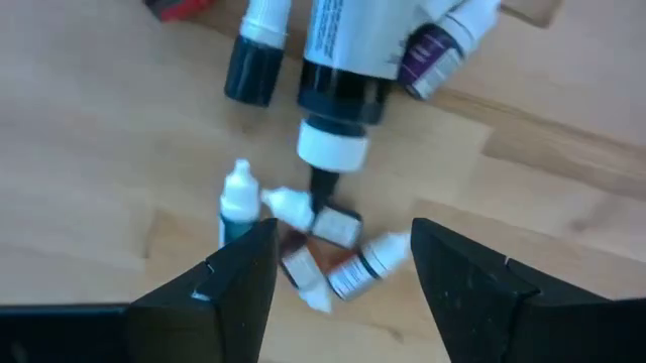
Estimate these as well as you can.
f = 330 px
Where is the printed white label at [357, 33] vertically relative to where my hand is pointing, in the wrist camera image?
0.063 meters up.
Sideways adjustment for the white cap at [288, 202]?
0.026 meters to the left.
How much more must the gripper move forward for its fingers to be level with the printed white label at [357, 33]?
0.018 meters.
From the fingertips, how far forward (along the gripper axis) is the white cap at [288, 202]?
0.041 meters.
